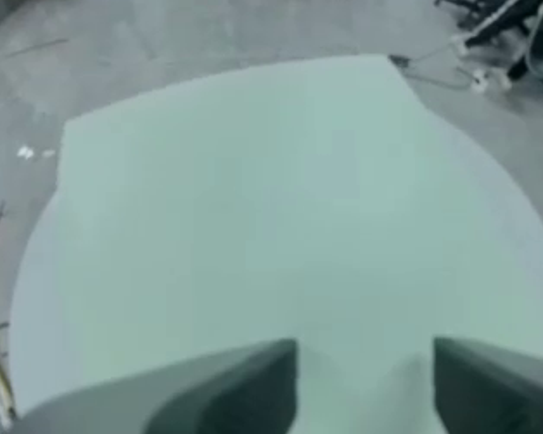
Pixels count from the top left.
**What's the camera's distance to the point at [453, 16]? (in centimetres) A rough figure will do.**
Roughly 152 centimetres from the viewpoint.

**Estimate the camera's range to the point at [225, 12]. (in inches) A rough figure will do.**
That's 57 inches.

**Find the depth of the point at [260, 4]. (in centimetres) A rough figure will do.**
That's 148 centimetres.

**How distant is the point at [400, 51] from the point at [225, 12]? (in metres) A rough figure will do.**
Estimated: 1.11 metres.

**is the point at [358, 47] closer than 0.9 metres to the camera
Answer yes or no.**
no

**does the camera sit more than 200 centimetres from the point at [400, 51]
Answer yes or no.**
no

